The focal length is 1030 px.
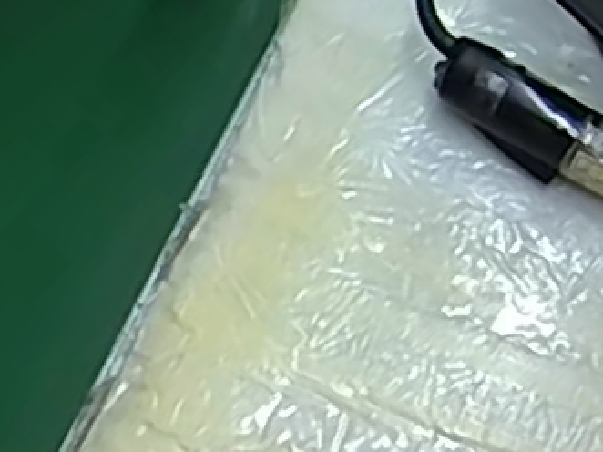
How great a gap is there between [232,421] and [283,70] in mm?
201

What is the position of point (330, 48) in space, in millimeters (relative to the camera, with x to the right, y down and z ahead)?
(17, -101, 590)

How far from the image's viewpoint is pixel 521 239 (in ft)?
1.76

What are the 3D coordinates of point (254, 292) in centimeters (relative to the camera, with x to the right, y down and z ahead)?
(-2.4, 3.4, 52.9)

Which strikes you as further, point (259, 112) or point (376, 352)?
point (259, 112)

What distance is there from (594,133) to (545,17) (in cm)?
10.2

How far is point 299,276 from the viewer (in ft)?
1.75

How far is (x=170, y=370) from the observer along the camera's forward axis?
1.691 ft

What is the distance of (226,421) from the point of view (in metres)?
0.50

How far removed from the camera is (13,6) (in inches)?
29.63

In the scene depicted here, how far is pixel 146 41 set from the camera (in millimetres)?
721

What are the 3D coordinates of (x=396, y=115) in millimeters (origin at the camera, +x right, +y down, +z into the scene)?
(53, -61, 570)

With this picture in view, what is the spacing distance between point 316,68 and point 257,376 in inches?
7.12

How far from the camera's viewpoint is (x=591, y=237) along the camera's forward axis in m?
0.53

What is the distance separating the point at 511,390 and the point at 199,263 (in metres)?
0.17

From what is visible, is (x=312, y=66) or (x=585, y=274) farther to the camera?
(x=312, y=66)

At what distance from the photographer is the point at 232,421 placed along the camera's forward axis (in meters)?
0.50

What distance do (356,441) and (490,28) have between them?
253 mm

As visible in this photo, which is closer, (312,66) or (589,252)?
(589,252)

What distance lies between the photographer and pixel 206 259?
538 mm

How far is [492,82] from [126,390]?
0.24m
